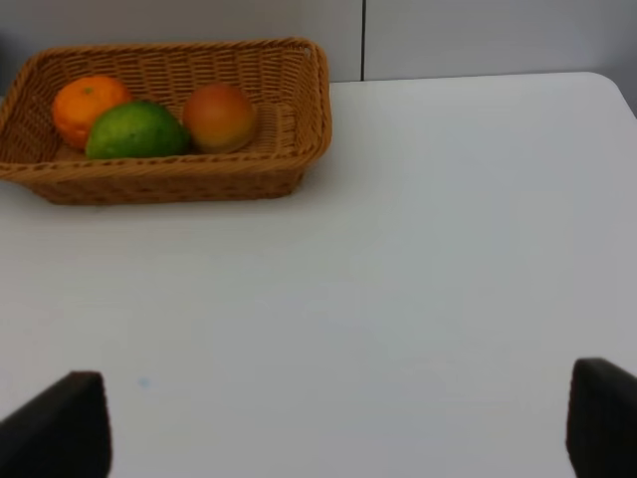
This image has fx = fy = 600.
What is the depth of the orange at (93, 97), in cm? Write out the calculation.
Physical size: about 6.8 cm
Opposite edges: (59, 132), (113, 78)
Size in pixels = sqrt((113 - 59)^2 + (132 - 78)^2) = 76 px
Depth = focal length * physical size / size in pixels = 600 * 6.8 / 76 = 53.7 cm
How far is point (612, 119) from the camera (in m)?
0.584
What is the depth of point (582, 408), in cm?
11.3
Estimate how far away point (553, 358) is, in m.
0.409
